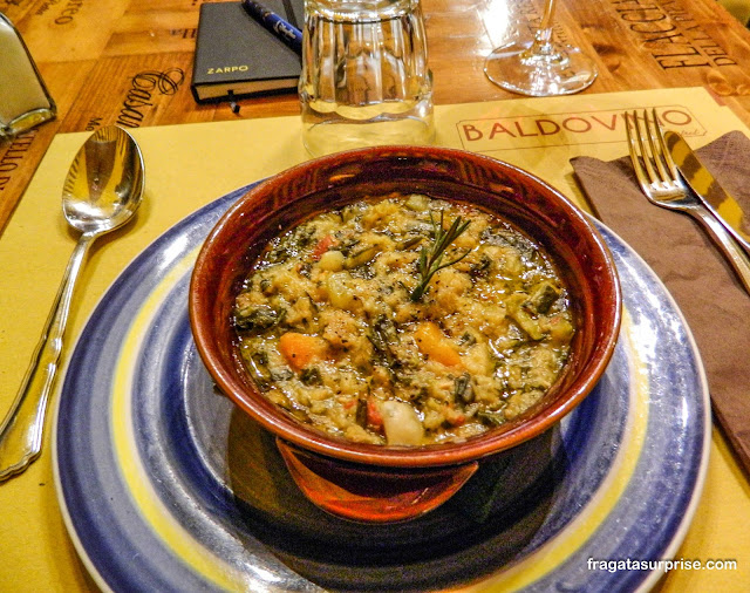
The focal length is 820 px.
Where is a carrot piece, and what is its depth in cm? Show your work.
Pixel: (301, 349)
Edges: (279, 347), (325, 350)
Apparent size = sqrt((325 - 279)^2 + (350 - 347)^2) = 46 px
True size ≈ 1.7 cm
Distance = focal length * true size / apparent size = 820 * 1.7 / 46 = 30.3 cm
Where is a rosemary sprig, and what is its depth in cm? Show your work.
Pixel: (437, 253)
Edges: (411, 300), (458, 217)
Apparent size = sqrt((458 - 411)^2 + (300 - 217)^2) = 95 px
True size ≈ 3.7 cm
Distance = focal length * true size / apparent size = 820 * 3.7 / 95 = 31.9 cm
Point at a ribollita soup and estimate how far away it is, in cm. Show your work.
Pixel: (404, 321)
Edges: (233, 321), (573, 321)
Apparent size = 573 - 233 = 340 px
True size ≈ 13.0 cm
Distance = focal length * true size / apparent size = 820 * 13.0 / 340 = 31.4 cm
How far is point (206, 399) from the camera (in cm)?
31.9
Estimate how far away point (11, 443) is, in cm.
31.3
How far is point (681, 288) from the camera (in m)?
0.363
